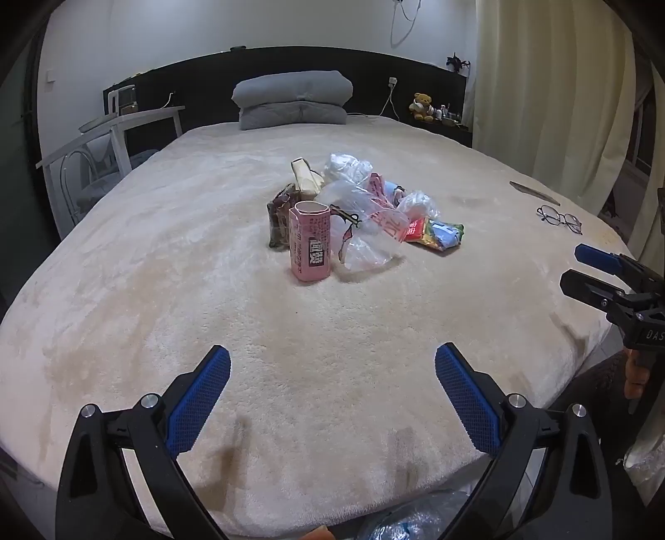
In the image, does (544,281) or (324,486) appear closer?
(324,486)

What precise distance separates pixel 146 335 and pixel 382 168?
0.499 metres

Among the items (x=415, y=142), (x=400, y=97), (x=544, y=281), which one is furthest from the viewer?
(x=400, y=97)

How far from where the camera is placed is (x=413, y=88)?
161.4 cm

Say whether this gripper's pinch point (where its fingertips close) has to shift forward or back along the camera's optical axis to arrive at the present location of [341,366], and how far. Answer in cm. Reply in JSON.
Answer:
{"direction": "forward", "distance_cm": 4.1}

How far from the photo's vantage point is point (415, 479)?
126mm

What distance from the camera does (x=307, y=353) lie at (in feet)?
0.571

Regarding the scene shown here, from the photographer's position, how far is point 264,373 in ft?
0.521

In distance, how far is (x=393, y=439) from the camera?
141 millimetres

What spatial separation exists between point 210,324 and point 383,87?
211.2cm

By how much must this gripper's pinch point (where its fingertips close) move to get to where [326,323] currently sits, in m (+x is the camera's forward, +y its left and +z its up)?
(0.062, 0.006, 0.000)

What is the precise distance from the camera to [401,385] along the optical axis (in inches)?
6.51

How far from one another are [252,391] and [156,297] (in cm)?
12.5

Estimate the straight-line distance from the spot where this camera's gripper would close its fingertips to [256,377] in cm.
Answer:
6.5

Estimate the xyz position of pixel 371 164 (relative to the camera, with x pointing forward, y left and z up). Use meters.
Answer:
(0.510, -0.081, 0.243)

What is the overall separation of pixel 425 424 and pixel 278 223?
0.221m

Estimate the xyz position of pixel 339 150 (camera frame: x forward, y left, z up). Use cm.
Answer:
(60.6, -1.5, 32.7)

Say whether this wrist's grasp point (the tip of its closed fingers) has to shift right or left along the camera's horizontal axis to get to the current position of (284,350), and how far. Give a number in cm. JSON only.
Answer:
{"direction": "left", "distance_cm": 3.4}

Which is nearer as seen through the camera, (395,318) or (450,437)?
(450,437)

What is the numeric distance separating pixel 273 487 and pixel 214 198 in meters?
0.384

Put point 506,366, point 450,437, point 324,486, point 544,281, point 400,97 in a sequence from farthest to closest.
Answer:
point 400,97 > point 544,281 > point 506,366 > point 450,437 > point 324,486

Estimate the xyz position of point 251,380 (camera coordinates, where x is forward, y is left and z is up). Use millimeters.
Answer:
(154, 55, -68)

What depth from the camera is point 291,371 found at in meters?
0.163

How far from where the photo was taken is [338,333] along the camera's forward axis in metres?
0.187

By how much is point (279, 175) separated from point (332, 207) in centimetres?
26.3

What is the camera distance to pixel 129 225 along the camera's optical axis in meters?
0.302

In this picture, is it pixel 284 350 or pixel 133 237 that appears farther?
pixel 133 237
